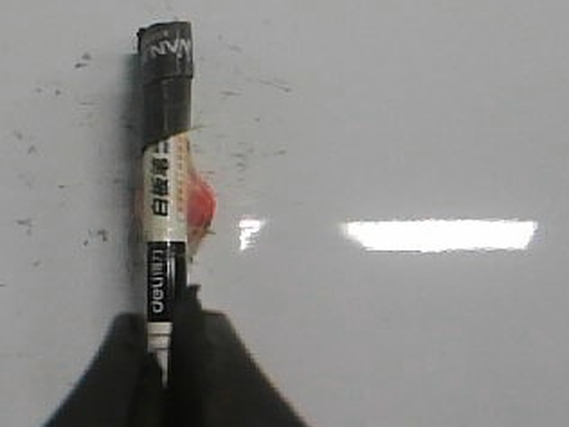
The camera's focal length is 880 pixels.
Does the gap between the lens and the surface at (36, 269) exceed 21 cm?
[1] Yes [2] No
1
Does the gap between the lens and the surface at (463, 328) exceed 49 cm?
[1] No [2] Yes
1
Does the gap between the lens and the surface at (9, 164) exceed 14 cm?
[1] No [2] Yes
2
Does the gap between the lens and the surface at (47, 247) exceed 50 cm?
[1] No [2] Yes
1
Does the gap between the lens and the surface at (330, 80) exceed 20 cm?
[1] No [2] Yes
2
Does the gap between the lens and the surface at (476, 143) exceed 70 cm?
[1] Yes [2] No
2
